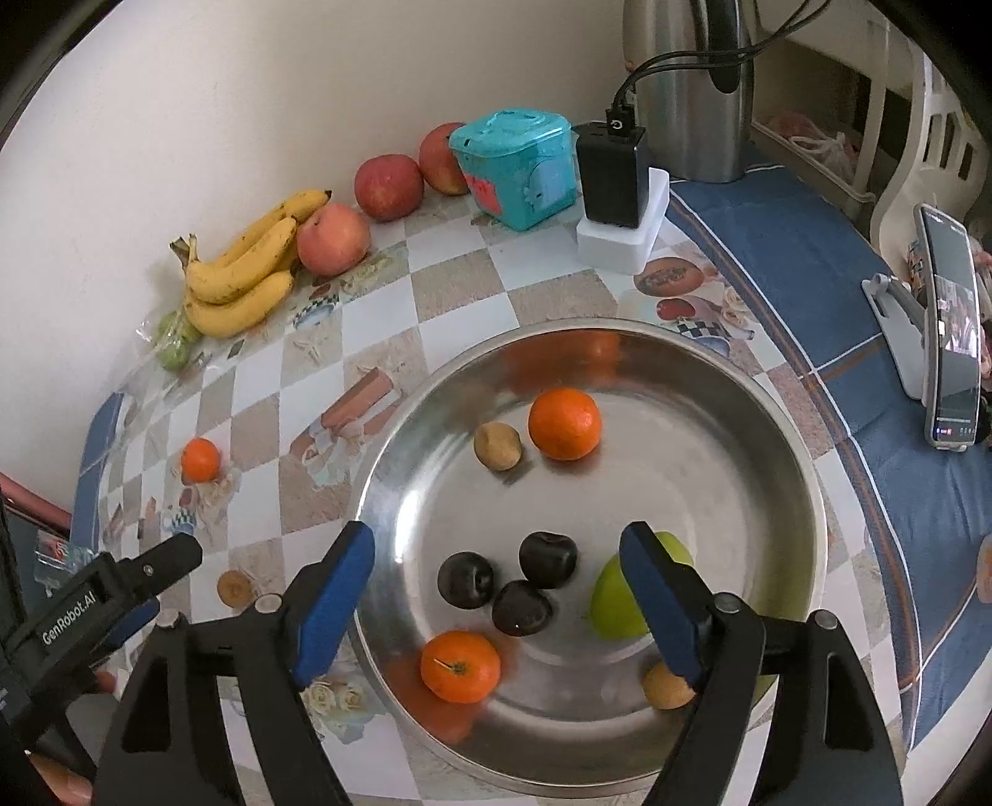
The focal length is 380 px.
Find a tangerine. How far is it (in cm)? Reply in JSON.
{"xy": [563, 421], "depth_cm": 17.7}
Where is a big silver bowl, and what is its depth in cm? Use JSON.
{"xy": [697, 454], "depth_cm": 18.0}
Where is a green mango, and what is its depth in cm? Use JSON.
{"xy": [614, 614], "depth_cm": 13.9}
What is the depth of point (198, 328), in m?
0.337
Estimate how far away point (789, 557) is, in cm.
13.0
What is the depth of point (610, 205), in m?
0.209
